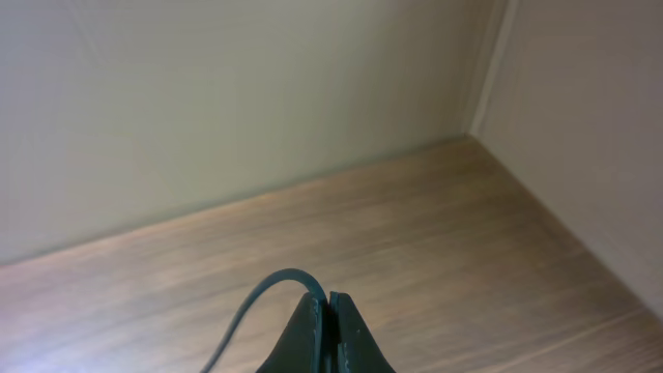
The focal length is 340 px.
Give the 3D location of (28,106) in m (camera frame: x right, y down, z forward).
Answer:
(-0.487, -0.129, 0.542)

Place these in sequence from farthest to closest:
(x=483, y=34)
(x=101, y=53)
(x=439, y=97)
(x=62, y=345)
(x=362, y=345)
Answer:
(x=439, y=97) > (x=483, y=34) > (x=62, y=345) > (x=101, y=53) > (x=362, y=345)

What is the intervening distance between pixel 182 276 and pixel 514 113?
0.79 metres

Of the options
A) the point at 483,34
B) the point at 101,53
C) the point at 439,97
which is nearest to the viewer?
the point at 101,53

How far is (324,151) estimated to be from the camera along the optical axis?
812 millimetres

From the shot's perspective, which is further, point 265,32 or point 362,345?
point 265,32

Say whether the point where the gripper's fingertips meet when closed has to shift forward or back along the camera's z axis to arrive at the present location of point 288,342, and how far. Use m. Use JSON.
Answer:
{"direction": "back", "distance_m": 0.030}

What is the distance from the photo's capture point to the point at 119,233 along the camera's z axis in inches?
30.32

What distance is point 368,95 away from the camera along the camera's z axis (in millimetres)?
740

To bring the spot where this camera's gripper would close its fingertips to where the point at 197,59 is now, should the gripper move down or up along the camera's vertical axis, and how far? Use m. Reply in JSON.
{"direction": "up", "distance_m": 0.251}

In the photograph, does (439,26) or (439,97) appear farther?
(439,97)

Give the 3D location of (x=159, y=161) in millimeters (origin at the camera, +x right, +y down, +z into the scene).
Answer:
(-347, -50, 687)

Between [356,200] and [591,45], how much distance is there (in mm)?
509

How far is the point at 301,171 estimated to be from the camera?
0.83 metres

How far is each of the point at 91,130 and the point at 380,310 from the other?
2.013 feet

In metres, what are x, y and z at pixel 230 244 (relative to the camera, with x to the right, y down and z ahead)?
(-0.211, 0.126, 0.728)

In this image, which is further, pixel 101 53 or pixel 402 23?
pixel 402 23

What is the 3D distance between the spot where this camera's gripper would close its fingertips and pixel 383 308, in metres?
0.55

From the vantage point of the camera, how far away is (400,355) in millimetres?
548

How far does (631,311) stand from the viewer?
1.865ft

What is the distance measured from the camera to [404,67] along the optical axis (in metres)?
0.72

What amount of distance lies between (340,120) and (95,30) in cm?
46.8

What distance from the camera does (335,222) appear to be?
74.8 cm

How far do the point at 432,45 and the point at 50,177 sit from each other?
0.80 meters

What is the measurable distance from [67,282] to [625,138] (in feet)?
3.49

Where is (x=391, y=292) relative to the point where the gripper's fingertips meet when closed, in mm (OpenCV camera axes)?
(117, 164, 529)

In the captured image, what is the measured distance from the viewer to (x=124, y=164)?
66.8 centimetres
